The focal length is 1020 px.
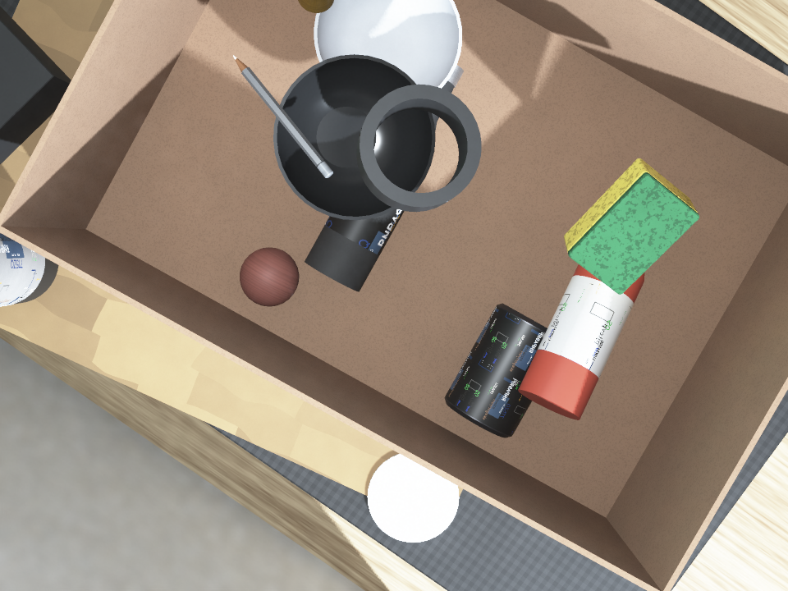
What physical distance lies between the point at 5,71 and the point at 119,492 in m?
0.790

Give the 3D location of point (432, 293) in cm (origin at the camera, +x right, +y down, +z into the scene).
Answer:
(3.8, -0.2, 100.9)

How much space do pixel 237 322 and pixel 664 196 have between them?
1.315 feet

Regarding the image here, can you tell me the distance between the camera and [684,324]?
1010 millimetres

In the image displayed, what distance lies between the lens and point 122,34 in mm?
821

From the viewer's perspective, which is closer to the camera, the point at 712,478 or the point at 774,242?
the point at 712,478

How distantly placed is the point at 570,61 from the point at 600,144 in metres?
0.086

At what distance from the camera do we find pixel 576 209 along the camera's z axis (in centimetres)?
100.4

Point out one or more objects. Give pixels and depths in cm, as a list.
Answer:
- bowl [335, 131]: 91.6 cm

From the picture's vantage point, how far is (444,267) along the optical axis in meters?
1.008

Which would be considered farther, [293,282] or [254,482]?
[254,482]

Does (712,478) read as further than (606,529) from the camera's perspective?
No

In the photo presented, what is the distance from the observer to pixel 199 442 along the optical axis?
1833 millimetres

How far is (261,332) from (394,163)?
0.207m

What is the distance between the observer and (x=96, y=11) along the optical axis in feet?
3.274

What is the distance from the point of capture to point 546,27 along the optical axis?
990 millimetres

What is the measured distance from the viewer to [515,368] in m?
0.938

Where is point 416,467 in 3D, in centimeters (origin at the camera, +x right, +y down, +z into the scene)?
(2.2, 17.1, 101.7)
